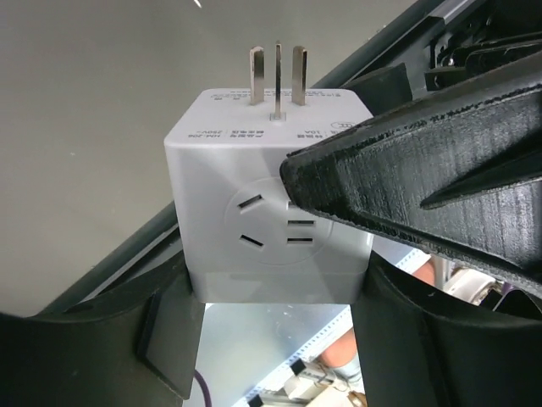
<question>What is the range offset of point (14, 49) behind point (200, 165)?
[A] 0.045 m [B] 0.099 m</question>
<answer>B</answer>
<question>What is the range offset of point (196, 289) behind point (419, 107)?
[A] 0.069 m [B] 0.041 m</question>
<answer>B</answer>
<question>Checking: how far is point (200, 165) from point (196, 289)?
[A] 0.217 m [B] 0.457 m [C] 0.049 m [D] 0.103 m</question>
<answer>C</answer>
<question>Say the depth of point (454, 186).
[A] 0.231 m [B] 0.081 m [C] 0.137 m</question>
<answer>B</answer>
<question>What depth does the camera see point (340, 138) at?
[A] 0.474 m [B] 0.257 m [C] 0.076 m [D] 0.139 m</question>
<answer>C</answer>
<question>what is distance of point (194, 142) to the camera
[A] 0.019 m [B] 0.052 m [C] 0.086 m [D] 0.032 m</question>
<answer>C</answer>
<question>If I drew a straight line from point (340, 138) to point (194, 142), how long would it be?
[A] 0.024 m [B] 0.058 m [C] 0.037 m</question>
<answer>C</answer>
<question>How much distance lies between point (454, 186) and point (14, 49), point to point?
[A] 0.235 m [B] 0.374 m</question>
<answer>A</answer>
